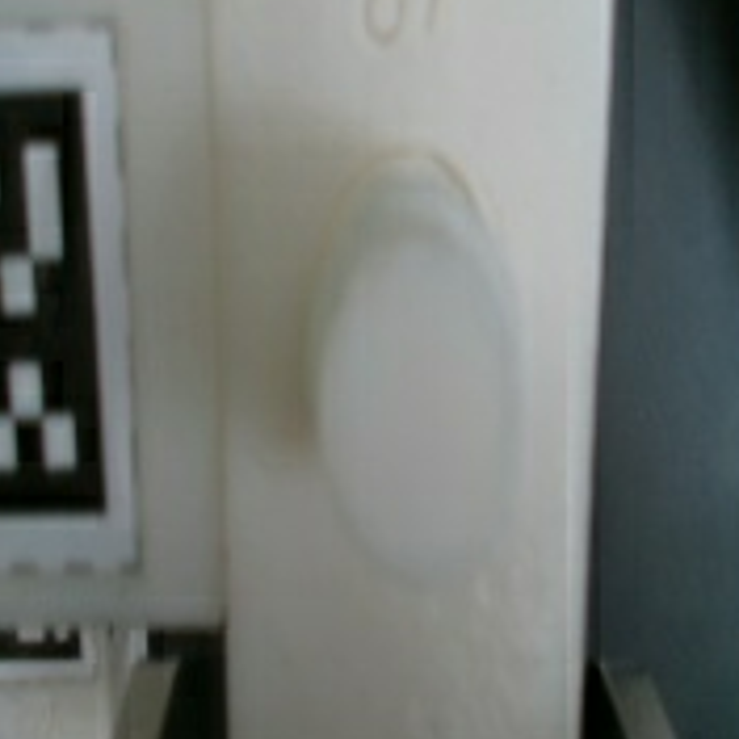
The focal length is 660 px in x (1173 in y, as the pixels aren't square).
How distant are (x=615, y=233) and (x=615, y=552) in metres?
0.044

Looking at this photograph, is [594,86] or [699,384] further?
[699,384]

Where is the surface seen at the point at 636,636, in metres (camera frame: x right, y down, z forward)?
(0.065, 0.037, 0.167)

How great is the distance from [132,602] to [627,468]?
0.133 metres

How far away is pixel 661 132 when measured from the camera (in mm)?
150

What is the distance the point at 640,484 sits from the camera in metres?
0.162

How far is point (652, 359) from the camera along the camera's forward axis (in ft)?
0.516

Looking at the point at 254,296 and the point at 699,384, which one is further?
the point at 699,384

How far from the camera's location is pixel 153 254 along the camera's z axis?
5.1 centimetres

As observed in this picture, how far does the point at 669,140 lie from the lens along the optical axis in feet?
0.493

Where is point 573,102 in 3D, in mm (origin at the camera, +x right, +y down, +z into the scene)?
(15, -11, 49)

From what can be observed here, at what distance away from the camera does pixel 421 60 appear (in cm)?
4.8

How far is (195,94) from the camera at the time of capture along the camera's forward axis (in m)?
0.050

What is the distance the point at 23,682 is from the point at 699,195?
154 mm

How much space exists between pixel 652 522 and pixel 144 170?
0.144m

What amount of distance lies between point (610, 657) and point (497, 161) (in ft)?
0.451

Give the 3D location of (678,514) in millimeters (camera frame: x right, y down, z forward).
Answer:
(73, 19, 162)

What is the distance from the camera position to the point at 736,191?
15.2 cm

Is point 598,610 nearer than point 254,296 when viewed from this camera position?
No

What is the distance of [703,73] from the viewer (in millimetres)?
148

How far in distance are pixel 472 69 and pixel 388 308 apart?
14 millimetres
